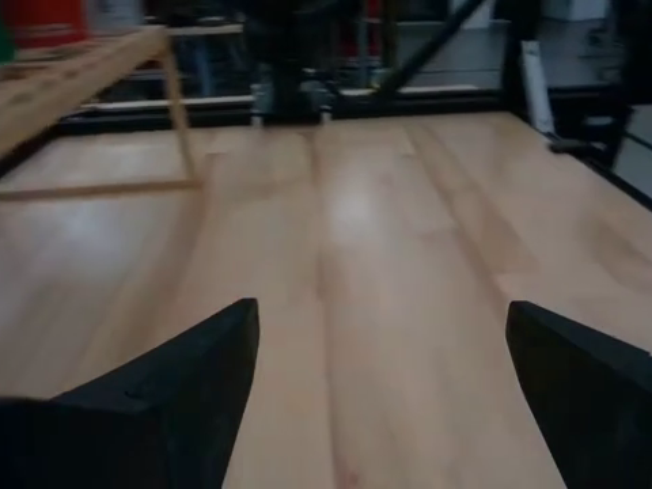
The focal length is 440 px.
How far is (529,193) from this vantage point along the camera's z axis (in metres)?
0.466

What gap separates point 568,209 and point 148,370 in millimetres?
459

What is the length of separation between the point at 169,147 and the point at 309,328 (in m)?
0.430

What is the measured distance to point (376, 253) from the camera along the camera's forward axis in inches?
15.15

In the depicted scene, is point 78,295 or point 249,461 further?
point 78,295

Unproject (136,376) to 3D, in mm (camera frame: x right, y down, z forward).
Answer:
(-28, 20, 67)

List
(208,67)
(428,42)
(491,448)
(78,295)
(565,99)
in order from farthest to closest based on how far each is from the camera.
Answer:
(208,67)
(565,99)
(428,42)
(78,295)
(491,448)

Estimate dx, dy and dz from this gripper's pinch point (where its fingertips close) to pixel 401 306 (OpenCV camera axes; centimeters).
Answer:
(3.9, 2.6, 21.5)

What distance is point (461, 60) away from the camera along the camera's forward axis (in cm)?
492.5

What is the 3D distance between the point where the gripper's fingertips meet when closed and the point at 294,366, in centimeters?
18.6

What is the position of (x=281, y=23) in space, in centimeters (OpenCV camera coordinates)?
(-6.2, -31.4, 63.3)

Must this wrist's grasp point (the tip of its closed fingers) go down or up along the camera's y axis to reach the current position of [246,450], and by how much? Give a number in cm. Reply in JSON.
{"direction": "down", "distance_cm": 8.9}

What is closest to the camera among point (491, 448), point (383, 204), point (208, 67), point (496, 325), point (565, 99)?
point (491, 448)

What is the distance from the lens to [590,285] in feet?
1.080

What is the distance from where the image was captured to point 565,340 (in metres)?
0.081

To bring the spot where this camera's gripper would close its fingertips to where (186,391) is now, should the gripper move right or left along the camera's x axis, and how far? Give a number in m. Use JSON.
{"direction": "left", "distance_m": 0.038}

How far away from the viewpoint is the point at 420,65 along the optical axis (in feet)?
2.234

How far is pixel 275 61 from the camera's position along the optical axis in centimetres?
67.3

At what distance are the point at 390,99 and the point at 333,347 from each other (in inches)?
20.85

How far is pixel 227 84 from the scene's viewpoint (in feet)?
11.545

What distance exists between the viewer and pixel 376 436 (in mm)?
235

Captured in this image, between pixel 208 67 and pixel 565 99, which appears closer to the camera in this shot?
pixel 565 99

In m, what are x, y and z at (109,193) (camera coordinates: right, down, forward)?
(-0.246, -0.058, 0.517)

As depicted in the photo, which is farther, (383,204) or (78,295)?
(383,204)

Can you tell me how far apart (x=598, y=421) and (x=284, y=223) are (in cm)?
37.9

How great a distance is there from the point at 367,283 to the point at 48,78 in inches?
9.50

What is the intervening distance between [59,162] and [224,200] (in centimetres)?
27.9
